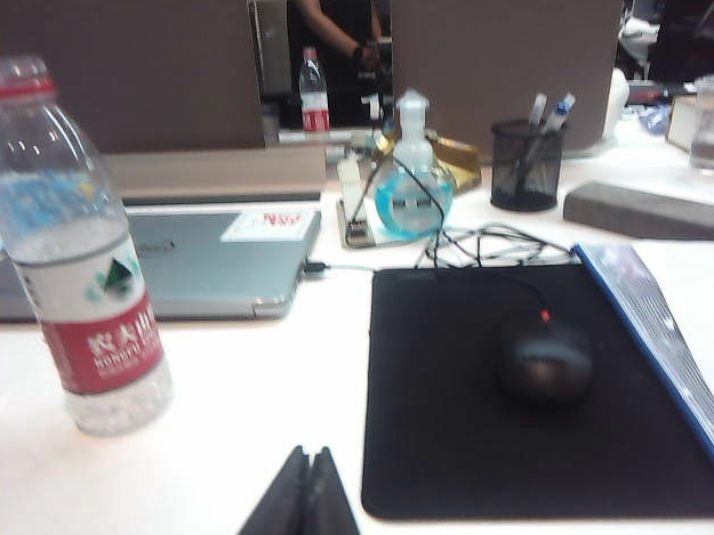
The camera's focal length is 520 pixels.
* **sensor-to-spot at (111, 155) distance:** 0.822 metres
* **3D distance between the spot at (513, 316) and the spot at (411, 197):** 0.195 metres
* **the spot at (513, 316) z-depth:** 0.428 metres
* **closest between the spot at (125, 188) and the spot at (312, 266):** the spot at (312, 266)
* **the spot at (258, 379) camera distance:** 0.379 metres
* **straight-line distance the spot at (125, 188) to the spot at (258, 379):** 0.567 metres
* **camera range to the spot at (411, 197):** 0.567 metres
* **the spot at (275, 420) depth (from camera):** 0.339 metres
